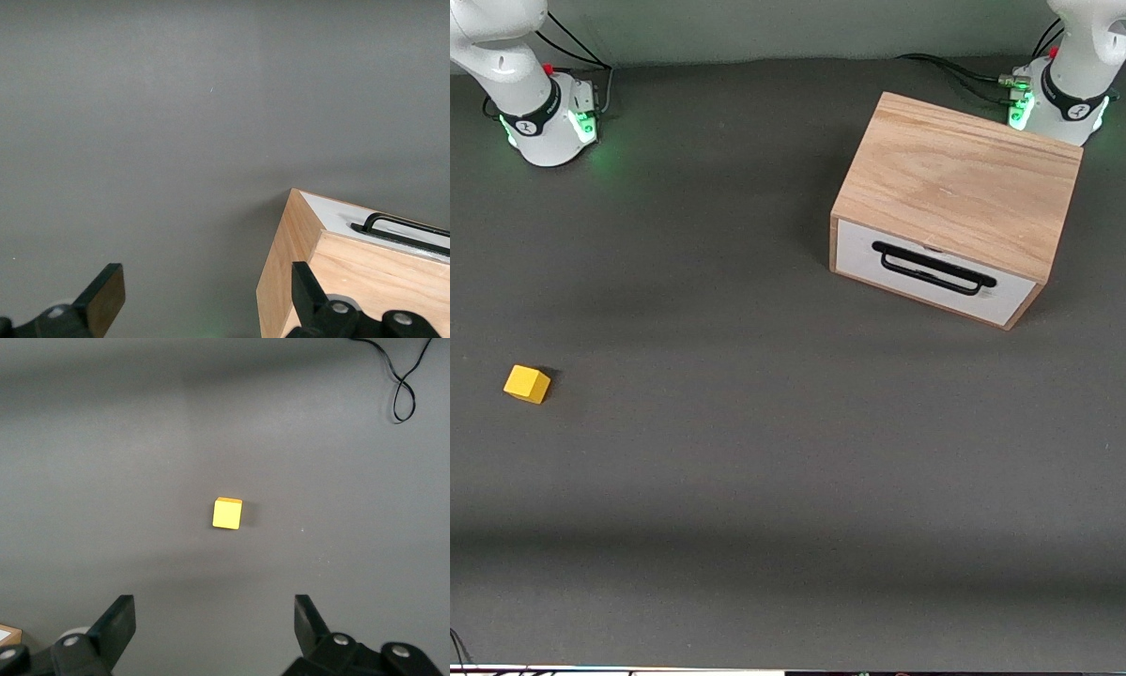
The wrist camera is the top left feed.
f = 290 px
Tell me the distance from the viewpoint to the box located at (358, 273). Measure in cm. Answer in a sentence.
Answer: The depth is 40.5 cm.
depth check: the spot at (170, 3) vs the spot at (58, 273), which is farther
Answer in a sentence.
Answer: The spot at (58, 273) is the farther one.
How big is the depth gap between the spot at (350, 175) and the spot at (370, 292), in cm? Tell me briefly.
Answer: by 17.9 cm
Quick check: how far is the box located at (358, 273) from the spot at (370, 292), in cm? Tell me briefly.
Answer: Best guess: 3.7 cm.
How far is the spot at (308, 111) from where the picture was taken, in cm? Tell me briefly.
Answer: Depth: 56.2 cm.
